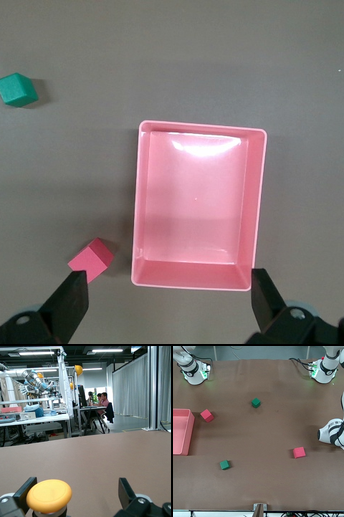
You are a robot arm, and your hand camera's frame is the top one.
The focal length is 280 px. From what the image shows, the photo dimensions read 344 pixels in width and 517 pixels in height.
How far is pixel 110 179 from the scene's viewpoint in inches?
24.68

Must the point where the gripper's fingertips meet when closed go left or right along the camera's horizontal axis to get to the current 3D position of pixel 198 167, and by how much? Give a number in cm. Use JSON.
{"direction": "right", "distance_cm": 6.0}

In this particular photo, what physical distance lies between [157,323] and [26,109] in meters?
0.571

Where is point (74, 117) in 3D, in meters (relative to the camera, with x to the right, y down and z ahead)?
(-0.211, -0.118, 0.617)

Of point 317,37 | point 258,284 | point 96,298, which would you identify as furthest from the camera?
point 96,298

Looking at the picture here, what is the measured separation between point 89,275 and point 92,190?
18.1 cm

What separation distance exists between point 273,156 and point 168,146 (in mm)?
235

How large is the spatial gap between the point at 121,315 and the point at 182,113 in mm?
490

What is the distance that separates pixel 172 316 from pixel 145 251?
0.170 m

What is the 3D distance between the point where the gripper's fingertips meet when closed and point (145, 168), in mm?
435

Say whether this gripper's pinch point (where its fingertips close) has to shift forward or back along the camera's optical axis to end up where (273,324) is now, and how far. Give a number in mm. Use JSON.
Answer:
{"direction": "back", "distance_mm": 64}

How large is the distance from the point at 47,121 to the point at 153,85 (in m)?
0.245

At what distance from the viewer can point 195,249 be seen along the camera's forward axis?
635mm

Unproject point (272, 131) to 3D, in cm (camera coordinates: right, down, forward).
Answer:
(22.2, -9.0, 60.4)

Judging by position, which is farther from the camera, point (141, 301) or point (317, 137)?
point (141, 301)

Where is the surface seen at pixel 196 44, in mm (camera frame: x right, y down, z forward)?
(54, -274, 593)

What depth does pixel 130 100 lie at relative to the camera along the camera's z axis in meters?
0.609

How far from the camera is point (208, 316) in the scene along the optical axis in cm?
64.9

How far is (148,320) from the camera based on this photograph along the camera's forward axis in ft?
2.149

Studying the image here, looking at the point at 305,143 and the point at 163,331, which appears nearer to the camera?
the point at 305,143

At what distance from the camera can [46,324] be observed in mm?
112

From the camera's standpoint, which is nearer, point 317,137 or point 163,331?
point 317,137

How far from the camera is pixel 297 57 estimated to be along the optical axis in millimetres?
587

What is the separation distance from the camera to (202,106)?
60.5 centimetres

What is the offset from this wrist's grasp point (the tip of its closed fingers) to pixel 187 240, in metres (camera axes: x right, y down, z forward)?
(0.037, 0.096, 0.469)

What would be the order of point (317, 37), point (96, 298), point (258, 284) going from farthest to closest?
point (96, 298)
point (317, 37)
point (258, 284)

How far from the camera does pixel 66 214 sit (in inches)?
25.11
